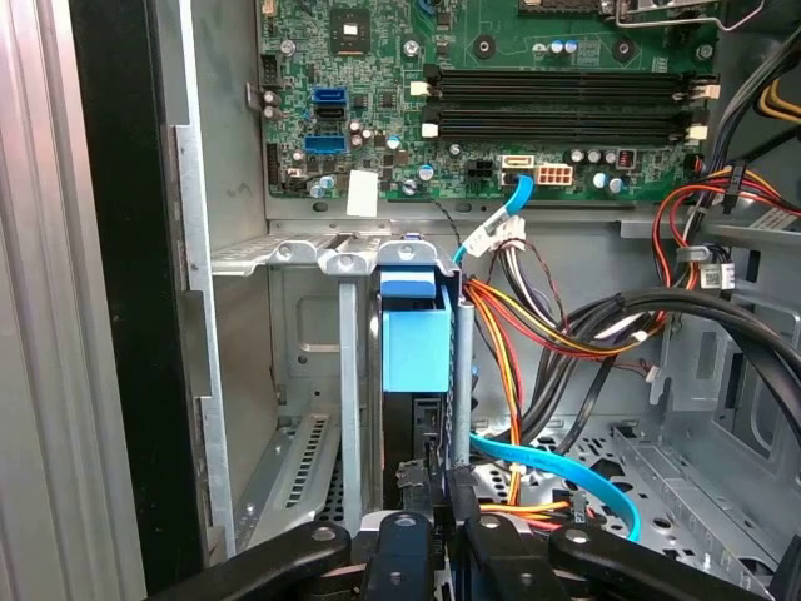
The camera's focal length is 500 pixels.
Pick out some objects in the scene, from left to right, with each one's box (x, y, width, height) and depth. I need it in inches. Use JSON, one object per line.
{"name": "green motherboard", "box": [262, 0, 455, 203], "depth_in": 10.5}
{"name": "black memory slot", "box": [438, 125, 242, 20], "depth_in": 10.8}
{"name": "red and yellow wire", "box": [464, 279, 176, 80], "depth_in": 10.0}
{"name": "red and yellow wire", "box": [467, 290, 56, 215], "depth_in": 9.7}
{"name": "black cable bundle", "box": [522, 288, 279, 165], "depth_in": 8.1}
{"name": "red and yellow wire", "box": [652, 168, 149, 121], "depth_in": 9.8}
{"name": "black cable bundle", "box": [687, 26, 114, 218], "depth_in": 10.0}

